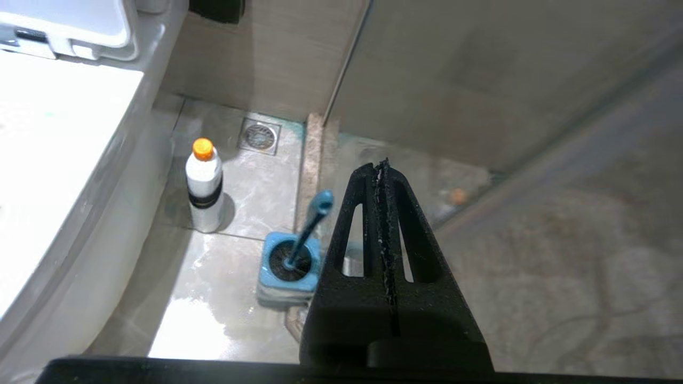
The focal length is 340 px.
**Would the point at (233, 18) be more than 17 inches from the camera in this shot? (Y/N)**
Y.

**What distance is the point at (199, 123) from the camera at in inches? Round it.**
34

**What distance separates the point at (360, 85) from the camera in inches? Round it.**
32

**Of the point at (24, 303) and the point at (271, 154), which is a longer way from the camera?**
point at (271, 154)

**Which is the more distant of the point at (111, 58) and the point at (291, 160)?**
point at (291, 160)

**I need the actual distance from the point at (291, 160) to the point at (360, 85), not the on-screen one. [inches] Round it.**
11

